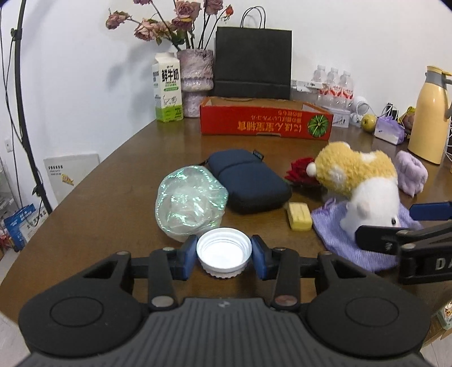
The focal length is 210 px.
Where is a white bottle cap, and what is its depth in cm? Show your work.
Position in the image: (224, 251)
Opposite edges: (224, 227), (224, 278)
Span in pixels = 278 - 227 = 51 px
Actual span ≈ 3.6 cm
Distance = focal length × actual span / span in pixels = 210 × 3.6 / 51 = 14.8 cm
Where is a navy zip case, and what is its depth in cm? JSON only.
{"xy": [249, 179], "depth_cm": 23.9}
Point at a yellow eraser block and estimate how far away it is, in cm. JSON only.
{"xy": [299, 216], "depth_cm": 20.3}
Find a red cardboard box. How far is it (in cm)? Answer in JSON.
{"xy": [265, 120], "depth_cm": 46.7}
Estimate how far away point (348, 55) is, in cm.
64.5
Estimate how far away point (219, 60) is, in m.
0.60
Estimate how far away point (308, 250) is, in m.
0.18
